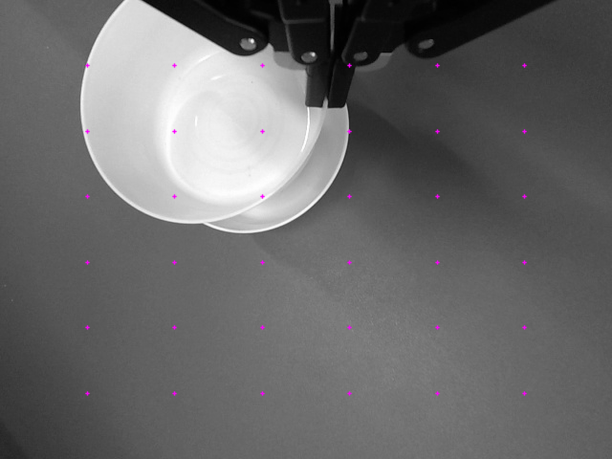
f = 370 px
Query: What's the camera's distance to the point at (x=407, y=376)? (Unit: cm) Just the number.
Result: 22.7
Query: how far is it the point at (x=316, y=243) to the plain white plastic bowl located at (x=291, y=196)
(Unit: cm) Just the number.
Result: 3.5
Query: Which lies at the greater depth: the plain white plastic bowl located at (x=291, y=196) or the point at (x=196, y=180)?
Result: plain white plastic bowl located at (x=291, y=196)
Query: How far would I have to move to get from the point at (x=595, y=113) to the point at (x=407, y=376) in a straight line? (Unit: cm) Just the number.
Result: 19.4
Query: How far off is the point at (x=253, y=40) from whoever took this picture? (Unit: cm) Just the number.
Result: 10.7
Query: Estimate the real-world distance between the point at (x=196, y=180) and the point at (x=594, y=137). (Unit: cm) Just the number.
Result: 23.3
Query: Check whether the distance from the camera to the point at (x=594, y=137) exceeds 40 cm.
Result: No
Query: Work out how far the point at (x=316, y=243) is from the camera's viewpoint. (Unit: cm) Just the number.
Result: 24.5
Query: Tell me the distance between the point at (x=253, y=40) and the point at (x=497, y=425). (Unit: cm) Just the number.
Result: 23.8
